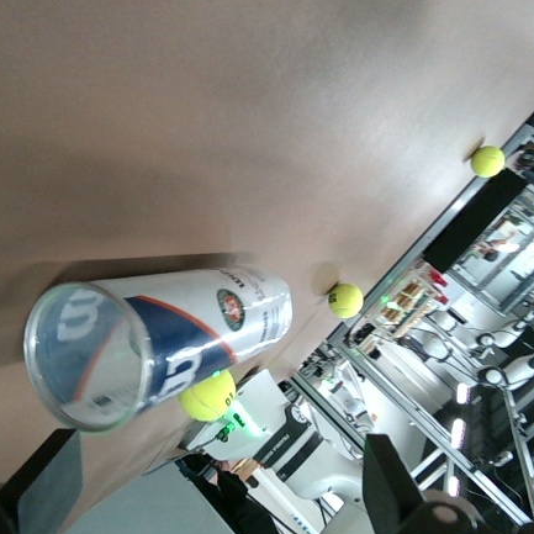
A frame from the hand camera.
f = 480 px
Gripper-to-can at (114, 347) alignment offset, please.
Left by 6.2 centimeters; up by 1.9 centimeters

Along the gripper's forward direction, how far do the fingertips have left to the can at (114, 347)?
Roughly 8.7 centimeters

